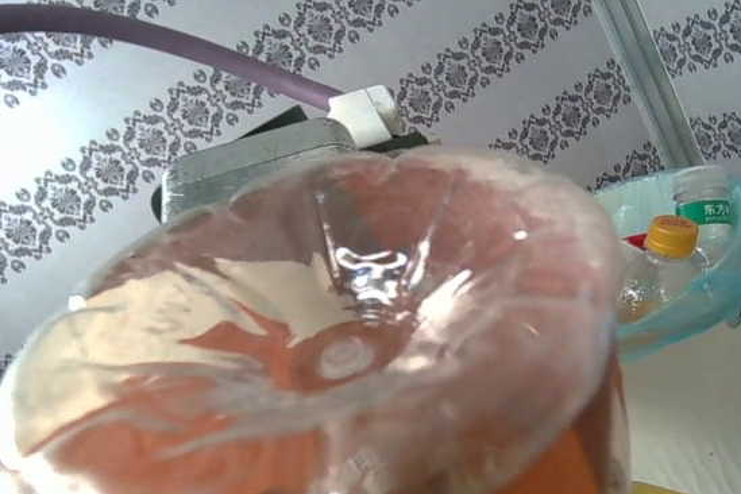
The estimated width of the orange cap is one inch.
